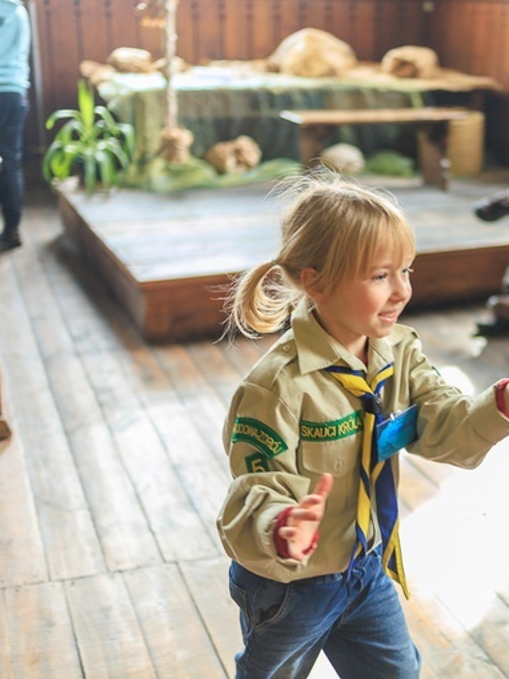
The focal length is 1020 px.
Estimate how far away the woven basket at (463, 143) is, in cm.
596.5
